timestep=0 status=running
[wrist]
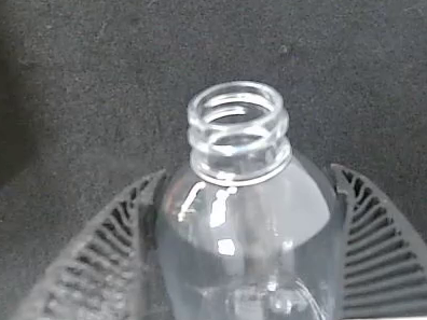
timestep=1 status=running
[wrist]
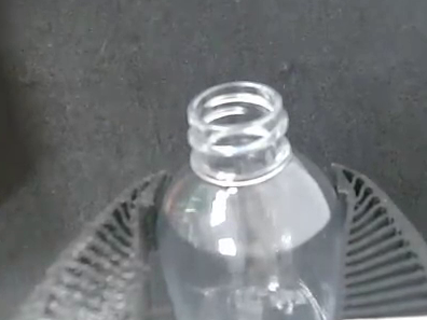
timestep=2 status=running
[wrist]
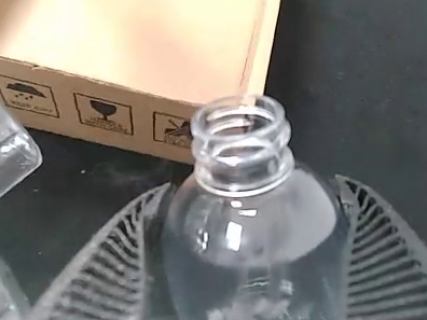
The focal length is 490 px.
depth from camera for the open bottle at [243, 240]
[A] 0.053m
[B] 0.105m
B
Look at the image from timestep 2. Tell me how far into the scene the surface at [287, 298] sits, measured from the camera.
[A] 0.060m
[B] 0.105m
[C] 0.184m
B
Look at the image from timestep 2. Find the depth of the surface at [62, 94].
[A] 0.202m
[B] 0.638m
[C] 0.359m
A
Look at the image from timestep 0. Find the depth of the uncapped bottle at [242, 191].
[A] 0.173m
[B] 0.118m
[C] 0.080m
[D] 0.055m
B
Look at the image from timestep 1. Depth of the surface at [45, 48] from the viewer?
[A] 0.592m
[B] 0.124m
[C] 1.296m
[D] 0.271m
D
